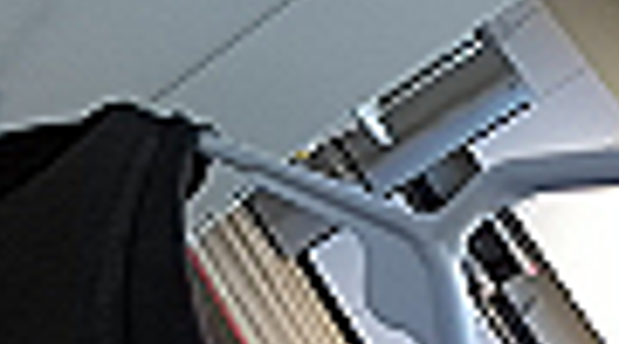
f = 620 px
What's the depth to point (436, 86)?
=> Approx. 335.5 cm
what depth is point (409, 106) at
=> Approx. 337.9 cm
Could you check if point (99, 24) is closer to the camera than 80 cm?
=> Yes
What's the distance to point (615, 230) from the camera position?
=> Approx. 363.7 cm
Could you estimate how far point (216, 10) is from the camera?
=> Approx. 47.0 cm
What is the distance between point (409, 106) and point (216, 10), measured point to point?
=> Approx. 298.4 cm
